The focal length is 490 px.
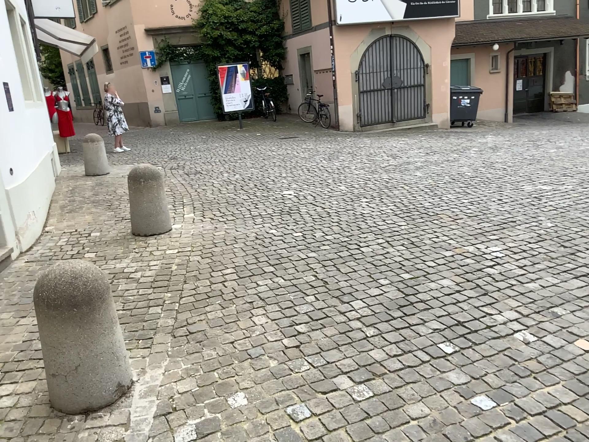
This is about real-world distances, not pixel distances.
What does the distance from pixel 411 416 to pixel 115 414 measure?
4.51 feet

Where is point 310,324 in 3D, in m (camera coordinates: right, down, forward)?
(0.13, 0.64, 3.02)

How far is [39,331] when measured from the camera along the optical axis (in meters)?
2.36

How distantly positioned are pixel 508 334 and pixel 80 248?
3758 millimetres

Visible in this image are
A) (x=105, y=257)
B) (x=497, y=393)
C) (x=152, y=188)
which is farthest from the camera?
(x=152, y=188)

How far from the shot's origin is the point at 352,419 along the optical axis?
2.18 meters

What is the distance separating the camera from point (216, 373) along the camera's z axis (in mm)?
2566

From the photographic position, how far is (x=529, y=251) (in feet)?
13.4

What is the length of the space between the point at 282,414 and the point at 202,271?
189 cm

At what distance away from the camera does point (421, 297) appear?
10.9 feet

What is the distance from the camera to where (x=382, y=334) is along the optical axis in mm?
2885

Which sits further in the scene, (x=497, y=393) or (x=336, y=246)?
(x=336, y=246)

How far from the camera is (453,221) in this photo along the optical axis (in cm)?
497

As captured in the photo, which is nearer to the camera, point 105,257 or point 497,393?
point 497,393

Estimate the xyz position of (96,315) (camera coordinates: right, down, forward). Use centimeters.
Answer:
(-91, 45, 232)

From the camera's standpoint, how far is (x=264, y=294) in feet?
11.4

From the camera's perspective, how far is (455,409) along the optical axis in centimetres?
221

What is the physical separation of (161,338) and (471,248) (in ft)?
8.82

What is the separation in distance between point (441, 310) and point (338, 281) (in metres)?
0.81

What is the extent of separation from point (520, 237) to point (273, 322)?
103 inches

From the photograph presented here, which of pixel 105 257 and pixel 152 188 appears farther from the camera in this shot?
pixel 152 188

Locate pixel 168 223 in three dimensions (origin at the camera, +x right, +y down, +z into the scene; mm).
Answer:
(-1216, 21, 4902)

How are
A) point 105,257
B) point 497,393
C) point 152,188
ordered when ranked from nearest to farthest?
point 497,393 < point 105,257 < point 152,188
